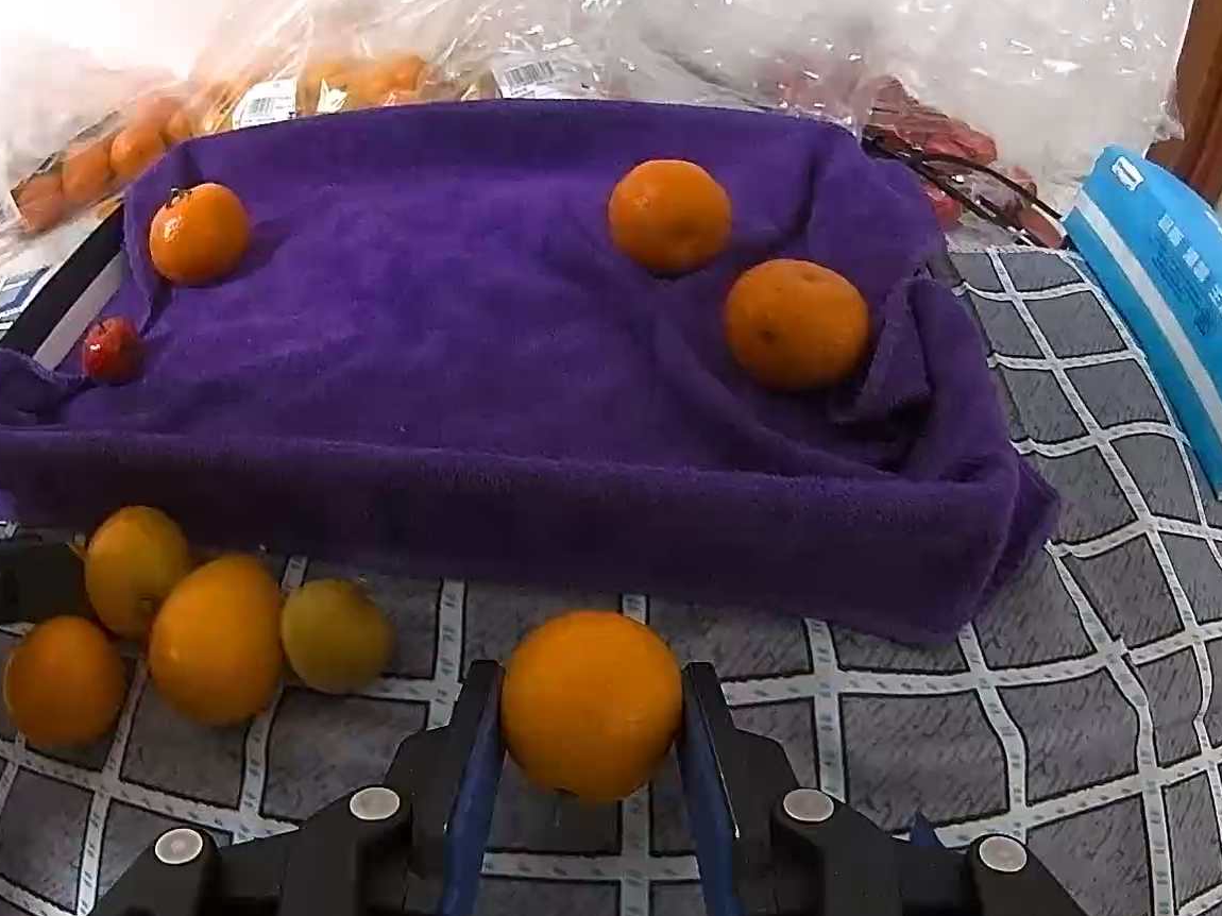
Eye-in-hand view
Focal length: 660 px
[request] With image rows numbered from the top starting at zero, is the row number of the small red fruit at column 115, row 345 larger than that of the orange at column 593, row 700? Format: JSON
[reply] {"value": "no"}
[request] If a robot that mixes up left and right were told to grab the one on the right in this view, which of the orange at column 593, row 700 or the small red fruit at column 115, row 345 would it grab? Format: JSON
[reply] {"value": "the small red fruit"}
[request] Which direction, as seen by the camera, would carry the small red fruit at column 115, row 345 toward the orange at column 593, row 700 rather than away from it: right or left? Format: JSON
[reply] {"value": "right"}
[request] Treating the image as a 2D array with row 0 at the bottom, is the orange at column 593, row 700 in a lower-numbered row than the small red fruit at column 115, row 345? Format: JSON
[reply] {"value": "yes"}
